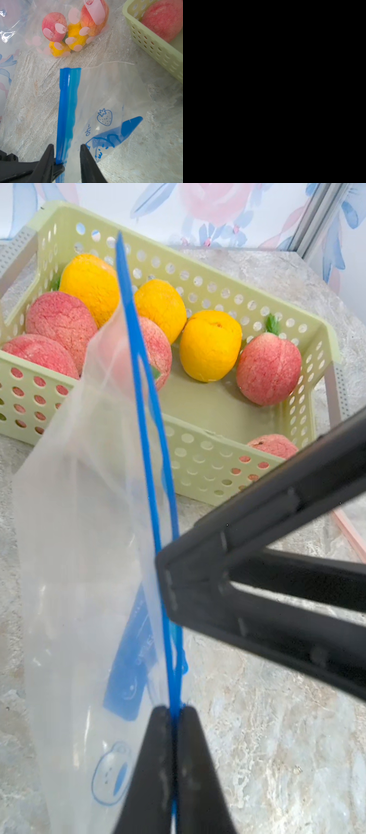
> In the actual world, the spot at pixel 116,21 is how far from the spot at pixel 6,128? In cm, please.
56.0
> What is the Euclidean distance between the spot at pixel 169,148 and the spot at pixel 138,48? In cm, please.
19.1
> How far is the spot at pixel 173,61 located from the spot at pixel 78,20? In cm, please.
17.5
